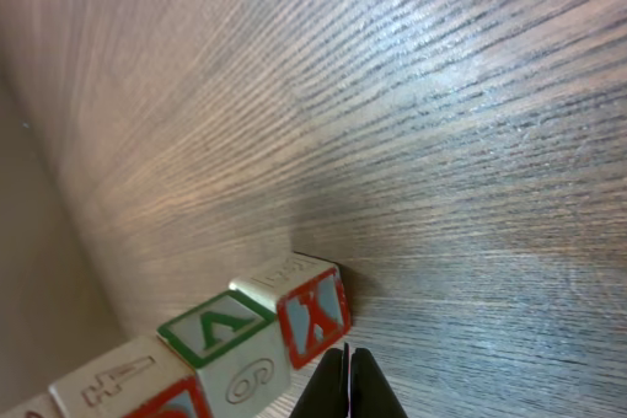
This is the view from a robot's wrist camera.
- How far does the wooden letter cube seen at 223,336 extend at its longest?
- 1.6 inches.
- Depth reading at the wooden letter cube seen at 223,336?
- 4.8 inches.
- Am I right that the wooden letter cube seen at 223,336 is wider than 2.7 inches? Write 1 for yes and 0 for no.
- 0
